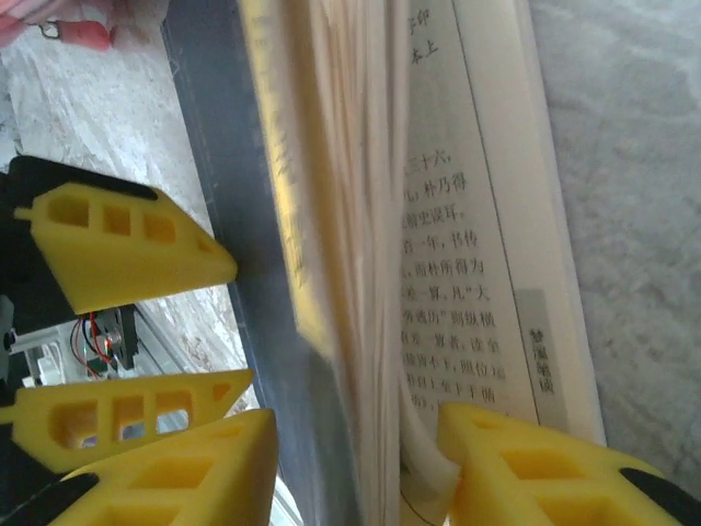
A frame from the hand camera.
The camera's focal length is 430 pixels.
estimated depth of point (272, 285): 0.15 metres
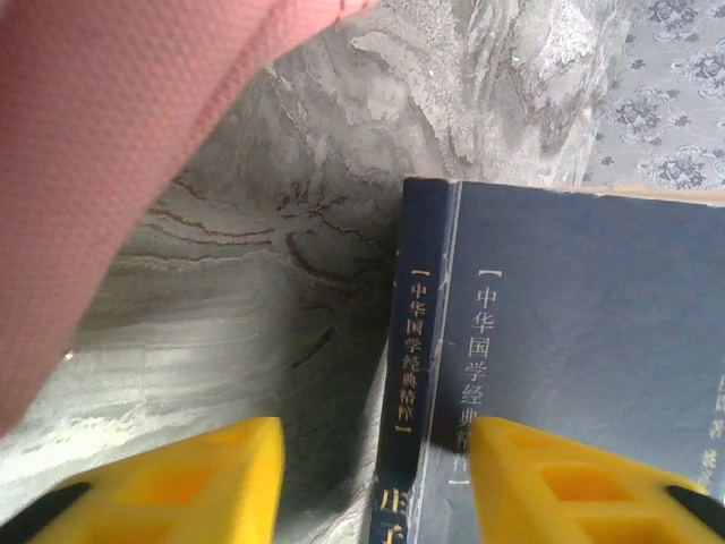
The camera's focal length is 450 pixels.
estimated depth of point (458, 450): 0.10 metres
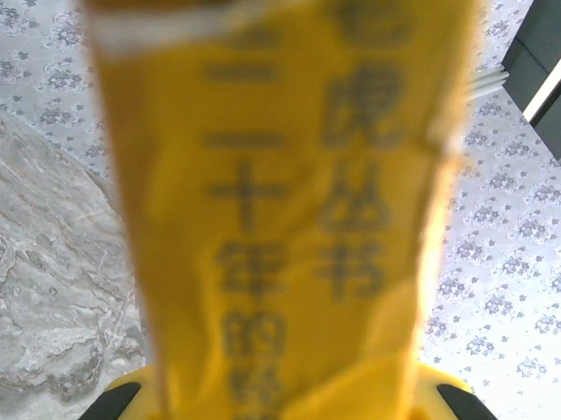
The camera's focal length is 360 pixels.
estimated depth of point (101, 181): 0.76 metres
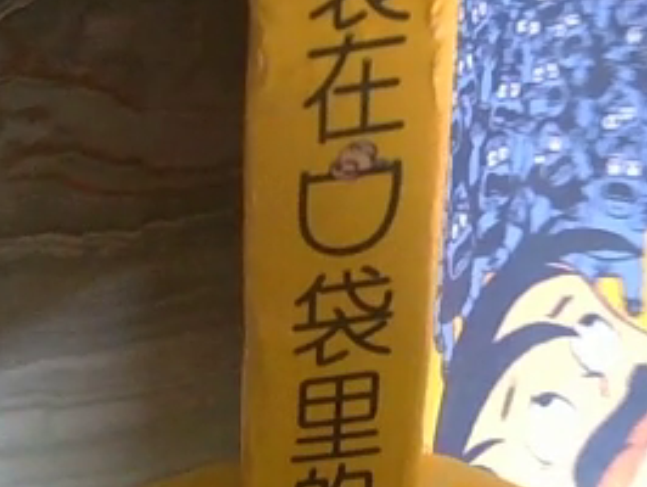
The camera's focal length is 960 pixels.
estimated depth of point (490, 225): 0.11 metres
